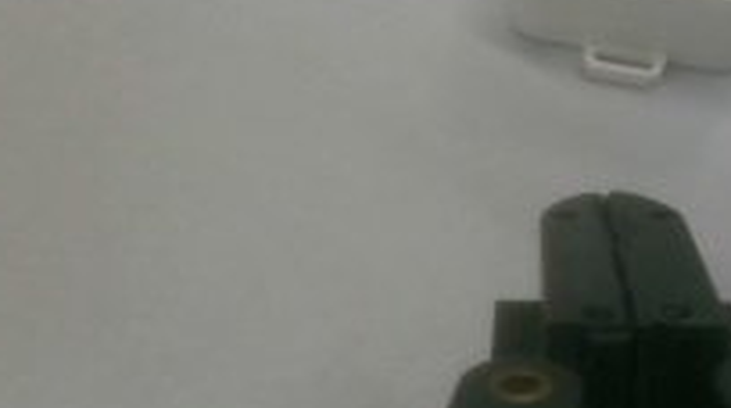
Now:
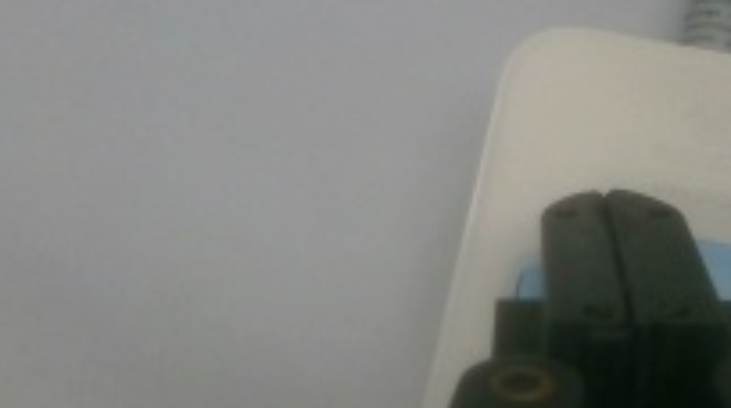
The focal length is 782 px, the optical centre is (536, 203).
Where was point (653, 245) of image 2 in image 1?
on the gripper
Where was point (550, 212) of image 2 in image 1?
moved
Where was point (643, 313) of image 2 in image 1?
on the gripper
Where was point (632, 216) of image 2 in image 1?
on the gripper
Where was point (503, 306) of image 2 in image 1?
on the gripper
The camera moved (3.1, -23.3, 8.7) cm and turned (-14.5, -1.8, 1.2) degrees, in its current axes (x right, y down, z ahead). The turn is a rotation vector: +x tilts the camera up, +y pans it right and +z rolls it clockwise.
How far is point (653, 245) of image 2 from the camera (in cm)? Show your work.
In image 1: it moves with the camera, so can't triangulate
Depth by eye ≈ 8.9 cm
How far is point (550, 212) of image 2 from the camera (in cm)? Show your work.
In image 1: it moved, so can't triangulate
Depth by eye ≈ 12.2 cm
